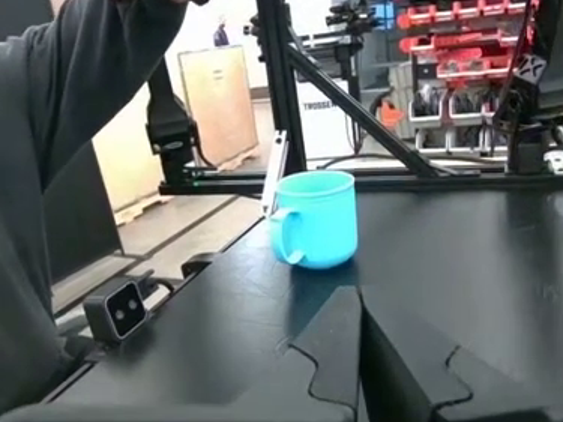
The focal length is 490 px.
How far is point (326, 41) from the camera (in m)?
3.511
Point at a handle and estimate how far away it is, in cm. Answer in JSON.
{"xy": [292, 256], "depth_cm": 51.7}
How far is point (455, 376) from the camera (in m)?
0.065
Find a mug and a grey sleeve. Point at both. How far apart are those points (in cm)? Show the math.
Mug: at (314, 235), depth ≈ 51.0 cm
Grey sleeve: at (98, 48), depth ≈ 48.3 cm
Offset across the image ≈ 28.6 cm
Depth offset = 51.0 − 48.3 = 2.7 cm
Straight-line distance = √(offset across the image² + depth offset²) = √(28.6² + 2.7²) = 28.7 cm
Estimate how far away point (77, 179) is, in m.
2.747
